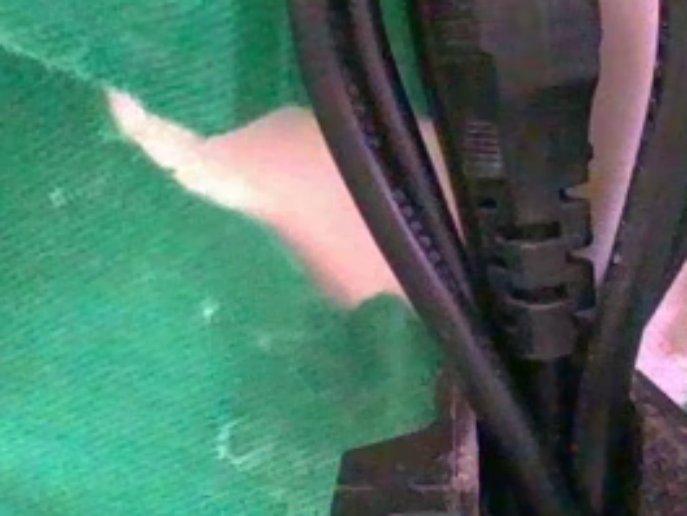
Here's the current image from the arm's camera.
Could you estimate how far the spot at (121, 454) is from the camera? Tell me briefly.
Relative to the camera, the spot at (121, 454) sits at a depth of 18.9 cm.

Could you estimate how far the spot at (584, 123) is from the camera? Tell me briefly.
Relative to the camera, the spot at (584, 123) sits at a depth of 13.2 cm.

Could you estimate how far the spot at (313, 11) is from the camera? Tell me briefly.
Relative to the camera, the spot at (313, 11) sits at a depth of 13.2 cm.

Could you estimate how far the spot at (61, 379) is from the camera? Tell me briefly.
Relative to the camera, the spot at (61, 379) sits at a depth of 18.9 cm.

